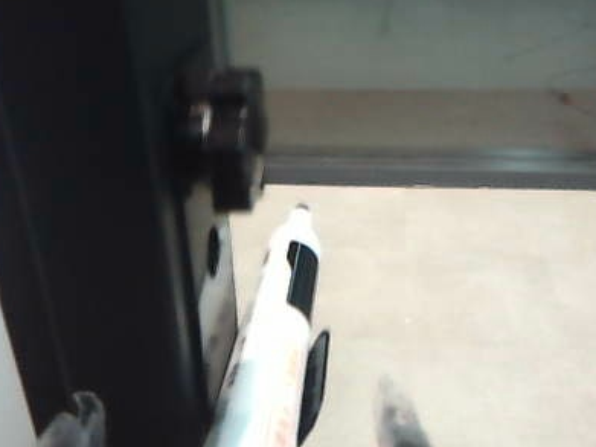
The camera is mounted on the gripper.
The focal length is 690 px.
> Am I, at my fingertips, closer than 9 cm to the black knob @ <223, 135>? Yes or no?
Yes.
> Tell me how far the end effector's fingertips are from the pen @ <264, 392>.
I estimate 2.6 cm.
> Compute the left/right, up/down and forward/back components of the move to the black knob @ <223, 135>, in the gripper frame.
It's 0.3 cm left, 3.1 cm up and 2.5 cm forward in the gripper's frame.
